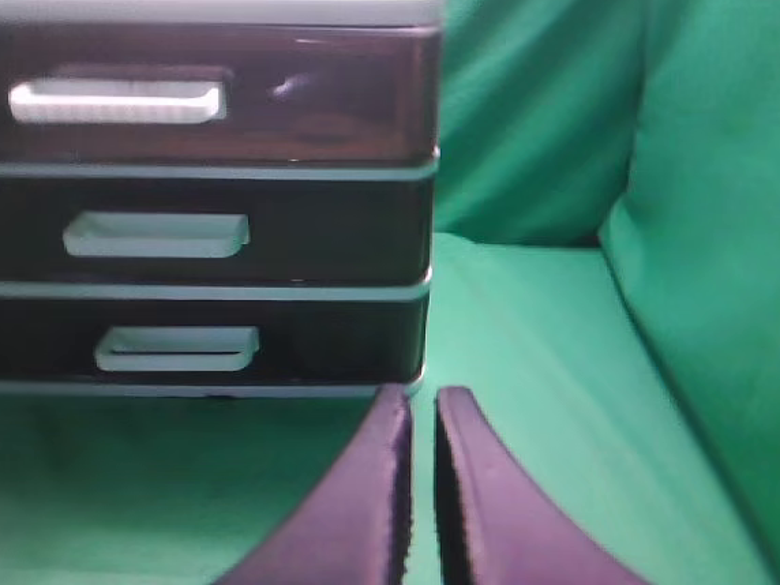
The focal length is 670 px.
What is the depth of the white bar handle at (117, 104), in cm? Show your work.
Actual span ≈ 2.3 cm
Endpoints: (117, 79), (117, 122)
Span in pixels = 122 - 79 = 43 px
Distance = focal length × actual span / span in pixels = 670 × 2.3 / 43 = 35.8 cm
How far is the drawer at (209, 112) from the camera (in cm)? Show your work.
Actual span ≈ 7.9 cm
Endpoints: (209, 164), (211, 23)
Span in pixels = √((211 - 209)² + (164 - 23)²) = 141 px
Distance = focal length × actual span / span in pixels = 670 × 7.9 / 141 = 37.5 cm
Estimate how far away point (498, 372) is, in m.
0.55
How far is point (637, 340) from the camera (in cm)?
60.0
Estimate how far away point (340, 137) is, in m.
0.38
